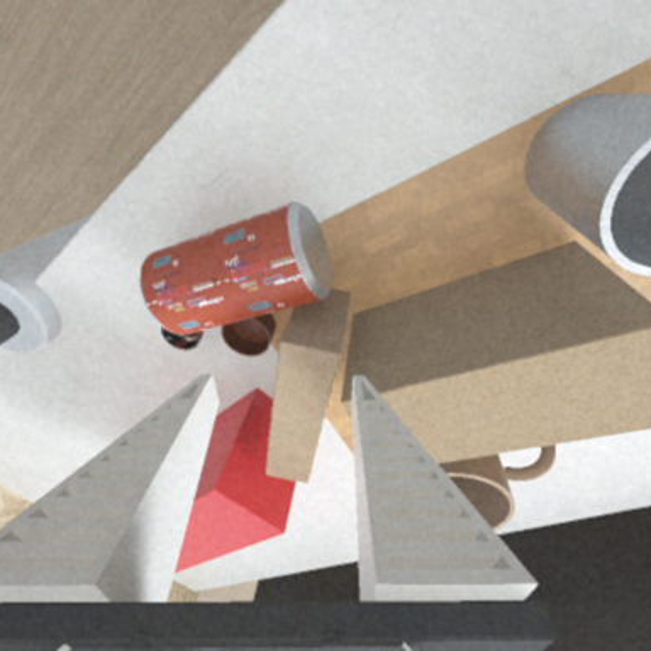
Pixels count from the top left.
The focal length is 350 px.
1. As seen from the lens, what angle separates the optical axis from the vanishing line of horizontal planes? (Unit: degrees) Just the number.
55
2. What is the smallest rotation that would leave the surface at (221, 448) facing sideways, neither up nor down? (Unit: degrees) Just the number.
0
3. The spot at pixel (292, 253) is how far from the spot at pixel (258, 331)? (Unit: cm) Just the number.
13.0
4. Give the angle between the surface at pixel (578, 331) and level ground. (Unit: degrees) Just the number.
90
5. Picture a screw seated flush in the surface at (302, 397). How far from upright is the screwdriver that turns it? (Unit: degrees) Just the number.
0
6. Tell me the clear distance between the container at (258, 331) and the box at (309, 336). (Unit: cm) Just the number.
1.9
